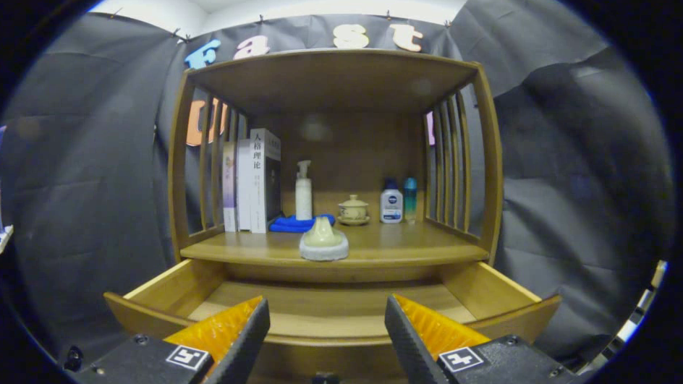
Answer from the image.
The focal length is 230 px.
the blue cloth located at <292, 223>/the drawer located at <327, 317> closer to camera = The drawer
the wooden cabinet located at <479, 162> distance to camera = 35.0 inches
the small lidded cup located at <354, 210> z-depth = 23.1 inches
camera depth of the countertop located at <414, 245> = 15.5 inches
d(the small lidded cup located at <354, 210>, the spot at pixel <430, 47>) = 54.1 inches
